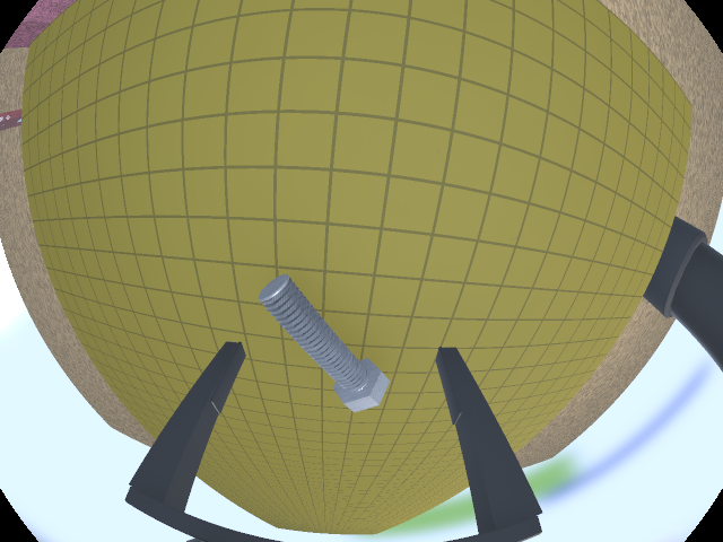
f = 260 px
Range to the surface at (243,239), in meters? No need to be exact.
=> 0.10 metres
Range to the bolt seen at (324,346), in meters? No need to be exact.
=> 0.11 metres
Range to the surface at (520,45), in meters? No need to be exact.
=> 0.06 metres
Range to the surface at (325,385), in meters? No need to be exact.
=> 0.15 metres
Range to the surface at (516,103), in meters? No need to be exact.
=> 0.08 metres
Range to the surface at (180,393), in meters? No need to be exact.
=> 0.16 metres
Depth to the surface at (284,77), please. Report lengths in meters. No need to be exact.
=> 0.07 metres
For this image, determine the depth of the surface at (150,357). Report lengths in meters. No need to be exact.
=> 0.14 metres
